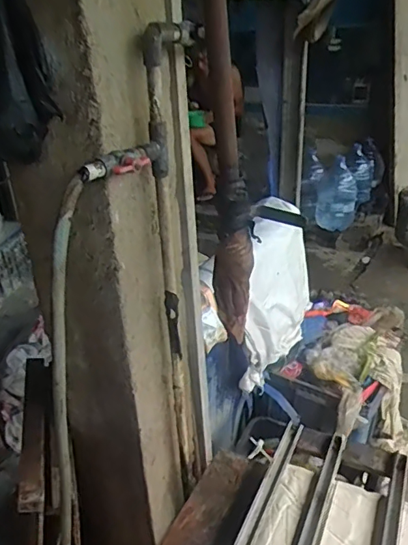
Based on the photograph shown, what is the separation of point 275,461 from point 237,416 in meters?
1.244

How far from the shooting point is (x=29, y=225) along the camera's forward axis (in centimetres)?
90.3

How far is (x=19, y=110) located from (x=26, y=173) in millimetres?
118

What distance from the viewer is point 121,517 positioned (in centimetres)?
113.1

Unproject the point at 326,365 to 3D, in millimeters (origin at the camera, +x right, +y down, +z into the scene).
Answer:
(448, 341, 1778)

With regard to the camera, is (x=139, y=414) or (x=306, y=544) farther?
(x=139, y=414)

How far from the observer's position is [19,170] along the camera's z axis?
0.780 metres

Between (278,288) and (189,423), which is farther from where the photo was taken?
(278,288)

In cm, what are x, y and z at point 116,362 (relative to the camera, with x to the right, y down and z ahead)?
(-17.2, 17.7, 95.9)

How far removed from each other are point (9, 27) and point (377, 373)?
1520 millimetres

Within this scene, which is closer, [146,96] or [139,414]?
[146,96]

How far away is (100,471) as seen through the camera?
1129 millimetres

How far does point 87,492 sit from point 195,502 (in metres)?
0.767

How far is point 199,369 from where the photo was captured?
123.3 centimetres

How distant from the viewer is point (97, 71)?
698 mm

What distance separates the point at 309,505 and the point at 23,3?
70.3 centimetres

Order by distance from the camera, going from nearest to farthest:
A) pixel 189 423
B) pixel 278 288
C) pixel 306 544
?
pixel 306 544, pixel 189 423, pixel 278 288

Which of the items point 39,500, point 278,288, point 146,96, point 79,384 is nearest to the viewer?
point 146,96

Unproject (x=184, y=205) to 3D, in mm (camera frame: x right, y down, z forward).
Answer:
(-40, -139, 1041)

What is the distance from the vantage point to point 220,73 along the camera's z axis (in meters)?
0.701

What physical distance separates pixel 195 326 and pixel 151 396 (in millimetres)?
215

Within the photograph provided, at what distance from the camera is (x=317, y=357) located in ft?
5.986

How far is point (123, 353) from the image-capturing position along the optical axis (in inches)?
36.38
